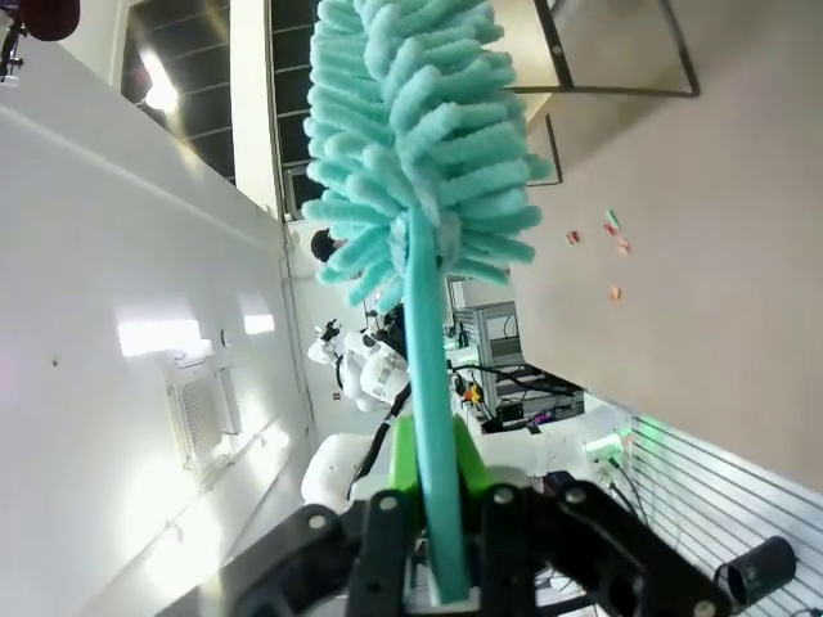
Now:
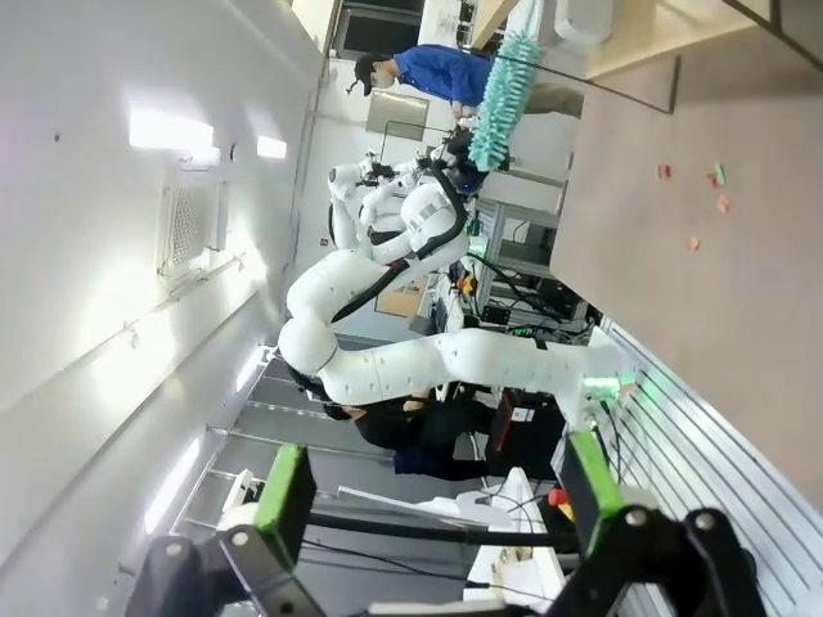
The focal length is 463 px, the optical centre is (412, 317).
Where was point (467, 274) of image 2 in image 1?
[471, 384]
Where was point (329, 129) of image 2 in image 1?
[307, 289]
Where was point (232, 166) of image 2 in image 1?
[226, 351]
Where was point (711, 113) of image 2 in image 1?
[588, 169]
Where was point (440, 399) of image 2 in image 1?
hidden
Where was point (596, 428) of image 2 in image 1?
[612, 485]
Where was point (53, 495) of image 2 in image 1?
out of view
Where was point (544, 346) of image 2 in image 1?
[538, 430]
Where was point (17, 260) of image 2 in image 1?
[47, 480]
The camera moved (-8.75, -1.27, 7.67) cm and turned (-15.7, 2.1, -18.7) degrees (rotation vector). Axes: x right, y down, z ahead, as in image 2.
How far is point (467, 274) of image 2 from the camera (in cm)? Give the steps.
Same point in image 1: (471, 384)
Lens distortion: small
Corrected for the turn = (471, 384) rotated by (15.7, -2.1, 18.7) degrees = (450, 271)
Shift in x = 450 - 467 = -17 px
Pixels from centre = 450 - 412 = 38 px
Depth = (focal length · move right - pixels from centre · move ahead) / shift = (463 · (-8.75) - 38 · 7.67) / (-17) = (-4051.25 - 291.46) / (-17) = -4342.71 / (-17) = 255.5 cm
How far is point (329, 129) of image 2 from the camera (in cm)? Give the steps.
Same point in image 1: (307, 289)
Lens distortion: too large to triangulate
Depth by eye ≈ 573.5 cm
